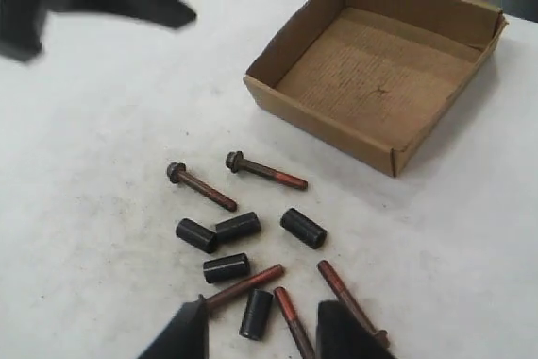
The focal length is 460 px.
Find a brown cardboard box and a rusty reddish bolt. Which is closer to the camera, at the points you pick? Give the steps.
Brown cardboard box: pixel (361, 73), depth ≈ 42.1 cm
Rusty reddish bolt: pixel (326, 269), depth ≈ 34.3 cm
Compare the depths: 34.3 < 42.1
Closer: rusty reddish bolt
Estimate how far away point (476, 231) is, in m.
0.334
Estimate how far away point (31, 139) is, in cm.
49.3
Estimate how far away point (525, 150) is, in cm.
35.2
